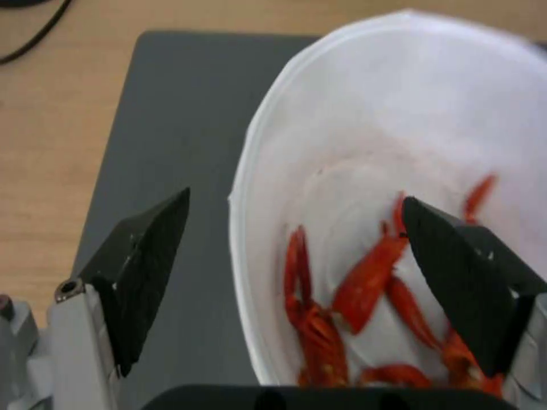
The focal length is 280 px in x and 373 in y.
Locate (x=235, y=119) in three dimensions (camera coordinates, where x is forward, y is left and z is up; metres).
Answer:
(0.277, 0.038, 0.064)

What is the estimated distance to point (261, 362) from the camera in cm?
11.4

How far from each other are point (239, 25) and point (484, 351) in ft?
1.09

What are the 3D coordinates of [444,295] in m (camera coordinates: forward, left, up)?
(0.098, -0.061, -0.024)

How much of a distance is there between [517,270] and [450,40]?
15.1cm

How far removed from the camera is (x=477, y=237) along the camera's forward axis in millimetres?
88

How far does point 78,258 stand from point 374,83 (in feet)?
0.83

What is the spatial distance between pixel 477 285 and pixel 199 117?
0.827 feet

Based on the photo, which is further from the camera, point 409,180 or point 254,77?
point 254,77

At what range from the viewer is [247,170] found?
14.9cm

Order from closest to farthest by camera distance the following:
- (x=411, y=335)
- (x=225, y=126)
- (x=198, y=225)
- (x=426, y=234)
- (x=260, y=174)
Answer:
(x=426, y=234) < (x=260, y=174) < (x=411, y=335) < (x=198, y=225) < (x=225, y=126)

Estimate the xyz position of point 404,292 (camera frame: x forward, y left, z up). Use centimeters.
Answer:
(19.6, -9.4, -4.7)

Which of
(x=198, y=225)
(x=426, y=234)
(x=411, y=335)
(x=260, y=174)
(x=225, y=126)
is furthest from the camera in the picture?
(x=225, y=126)

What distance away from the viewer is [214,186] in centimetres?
24.9

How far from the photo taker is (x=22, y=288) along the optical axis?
21.7 centimetres

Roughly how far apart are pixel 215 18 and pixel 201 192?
186 millimetres

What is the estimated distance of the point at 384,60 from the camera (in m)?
0.19

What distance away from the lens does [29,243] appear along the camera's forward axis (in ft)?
0.76

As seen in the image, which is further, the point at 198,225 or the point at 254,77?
the point at 254,77

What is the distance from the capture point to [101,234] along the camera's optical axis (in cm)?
23.2

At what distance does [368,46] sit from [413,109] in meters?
0.05

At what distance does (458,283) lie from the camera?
9.0cm

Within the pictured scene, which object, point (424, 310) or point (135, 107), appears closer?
point (424, 310)
